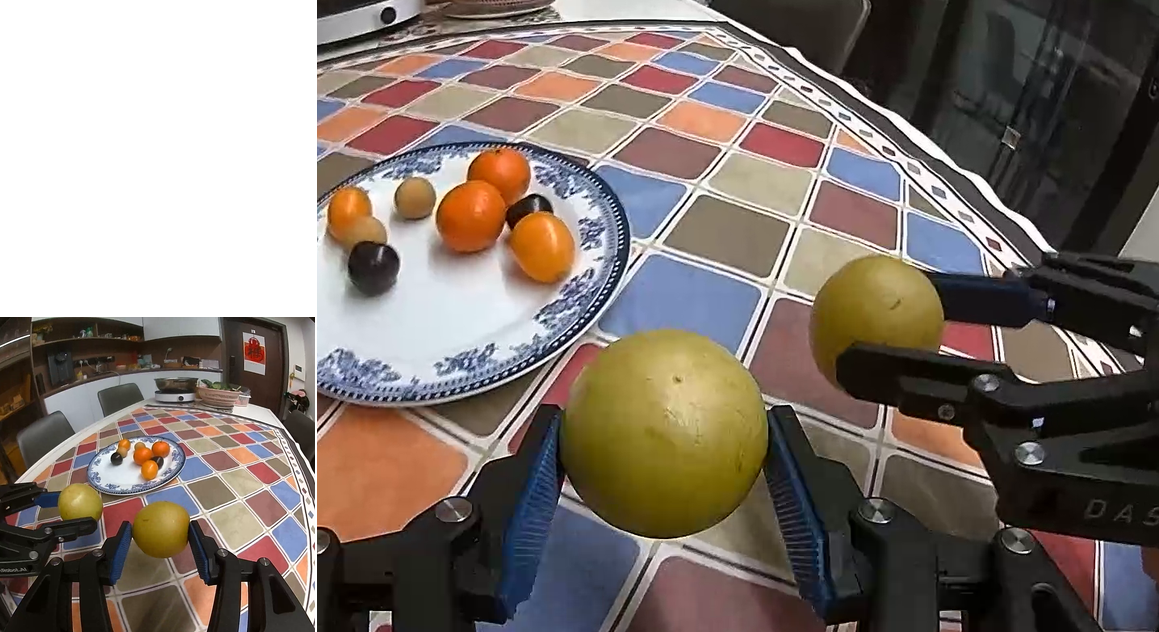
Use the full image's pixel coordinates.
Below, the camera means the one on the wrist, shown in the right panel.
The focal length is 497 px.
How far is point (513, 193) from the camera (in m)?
0.289
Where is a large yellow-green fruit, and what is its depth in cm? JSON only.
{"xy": [665, 432], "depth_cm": 9.2}
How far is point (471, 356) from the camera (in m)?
0.205
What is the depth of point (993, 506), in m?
0.180
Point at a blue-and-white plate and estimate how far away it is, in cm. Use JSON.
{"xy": [444, 375], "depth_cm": 19.5}
